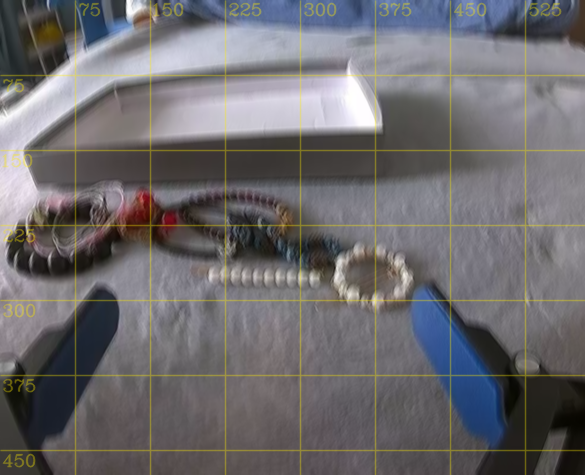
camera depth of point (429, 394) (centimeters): 13
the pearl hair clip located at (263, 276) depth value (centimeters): 18
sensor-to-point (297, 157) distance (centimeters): 23
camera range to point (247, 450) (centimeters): 11
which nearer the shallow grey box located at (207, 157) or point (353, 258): point (353, 258)
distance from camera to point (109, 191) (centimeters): 26
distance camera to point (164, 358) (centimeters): 14
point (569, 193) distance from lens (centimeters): 22
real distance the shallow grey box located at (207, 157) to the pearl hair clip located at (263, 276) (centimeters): 10
